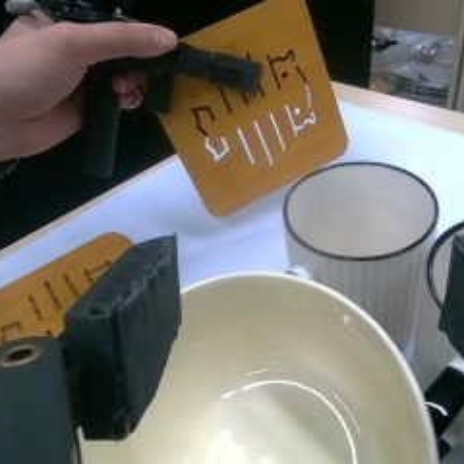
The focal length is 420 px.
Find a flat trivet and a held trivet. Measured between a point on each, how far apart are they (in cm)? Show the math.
Flat trivet: pixel (29, 290), depth ≈ 34.7 cm
Held trivet: pixel (256, 116), depth ≈ 34.2 cm
Gap across the image ≈ 23.6 cm
Depth gap = 34.7 - 34.2 = 0.5 cm
Distance = √(gap across the image² + depth gap²) = √(23.6² + 0.5²) = 23.6 cm
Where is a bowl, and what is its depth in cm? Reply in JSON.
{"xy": [252, 377], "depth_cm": 19.2}
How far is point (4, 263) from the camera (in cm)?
39.0
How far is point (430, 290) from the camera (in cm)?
18.4
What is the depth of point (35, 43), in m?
0.233
